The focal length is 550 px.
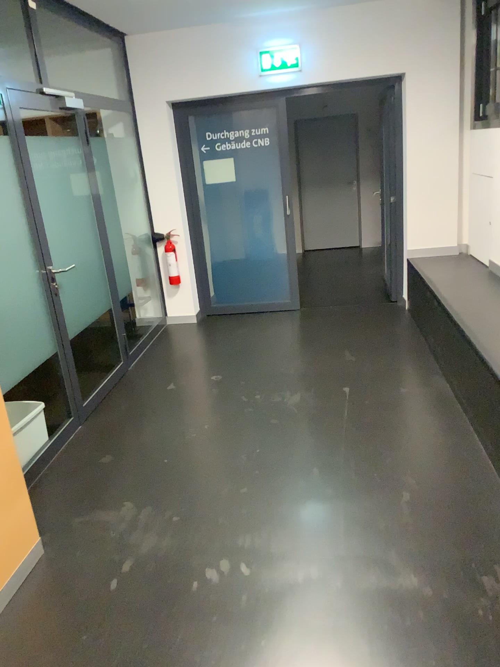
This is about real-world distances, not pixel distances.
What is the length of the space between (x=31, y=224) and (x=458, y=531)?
2.59m

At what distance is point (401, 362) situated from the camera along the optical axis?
13.1 ft

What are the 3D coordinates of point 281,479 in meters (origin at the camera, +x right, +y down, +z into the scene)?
(0.16, 0.76, 2.75)

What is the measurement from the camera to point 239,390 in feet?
12.6

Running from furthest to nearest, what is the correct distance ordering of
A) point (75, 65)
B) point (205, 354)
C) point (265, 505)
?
1. point (205, 354)
2. point (75, 65)
3. point (265, 505)

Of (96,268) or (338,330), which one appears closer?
(96,268)

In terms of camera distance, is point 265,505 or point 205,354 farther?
point 205,354

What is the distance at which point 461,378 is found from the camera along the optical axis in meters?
3.25

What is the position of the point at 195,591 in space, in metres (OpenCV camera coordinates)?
(-0.20, 1.00, 2.08)

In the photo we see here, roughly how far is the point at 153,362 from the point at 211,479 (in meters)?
1.85

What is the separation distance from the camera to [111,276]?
4.27 meters

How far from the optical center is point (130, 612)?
6.62 feet

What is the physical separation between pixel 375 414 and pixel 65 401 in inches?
75.7

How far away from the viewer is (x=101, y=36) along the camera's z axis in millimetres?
4410

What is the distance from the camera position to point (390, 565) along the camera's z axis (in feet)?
6.97

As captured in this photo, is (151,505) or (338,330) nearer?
(151,505)

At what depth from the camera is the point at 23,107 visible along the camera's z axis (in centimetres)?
306

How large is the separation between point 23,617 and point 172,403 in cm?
182

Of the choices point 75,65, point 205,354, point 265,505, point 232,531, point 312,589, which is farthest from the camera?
point 205,354

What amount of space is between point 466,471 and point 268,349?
2161mm

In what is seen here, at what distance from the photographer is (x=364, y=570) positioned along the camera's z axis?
211 cm

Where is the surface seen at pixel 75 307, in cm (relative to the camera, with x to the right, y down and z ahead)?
(-114, -12, 364)

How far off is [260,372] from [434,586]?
2.26 m
